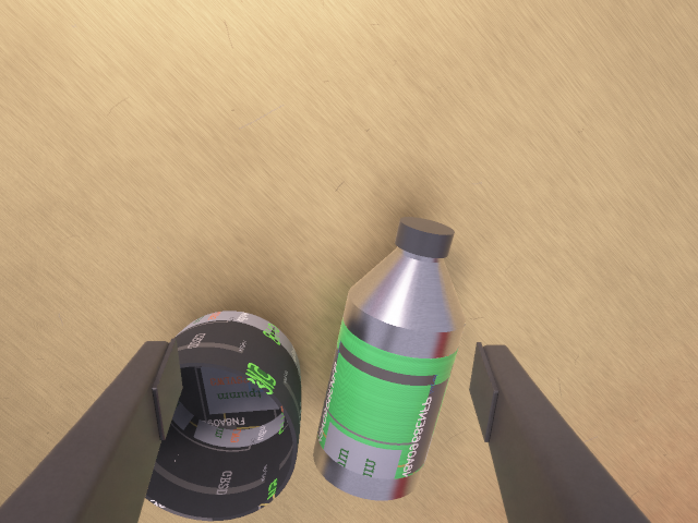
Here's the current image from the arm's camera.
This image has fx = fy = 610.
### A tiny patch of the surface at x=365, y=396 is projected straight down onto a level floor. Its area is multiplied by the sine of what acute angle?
~64°

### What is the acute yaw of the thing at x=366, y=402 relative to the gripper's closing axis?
~80°

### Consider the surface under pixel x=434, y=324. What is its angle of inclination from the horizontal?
~40°

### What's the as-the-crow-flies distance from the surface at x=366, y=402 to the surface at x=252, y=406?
~10 centimeters

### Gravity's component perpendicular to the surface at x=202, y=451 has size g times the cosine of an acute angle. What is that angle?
~85°

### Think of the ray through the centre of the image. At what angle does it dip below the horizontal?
~72°

